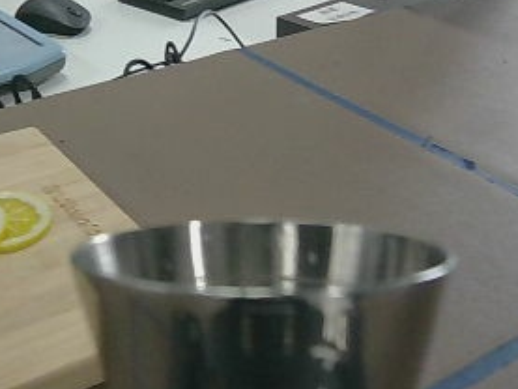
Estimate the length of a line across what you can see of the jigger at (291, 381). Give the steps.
Physical span ~ 4.0 cm
Opposite edges: (105, 381), (417, 381)
Span in pixels = 417 - 105 = 312 px
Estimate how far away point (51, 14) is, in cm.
113.4
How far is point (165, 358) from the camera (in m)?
0.10
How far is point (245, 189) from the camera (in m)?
0.56
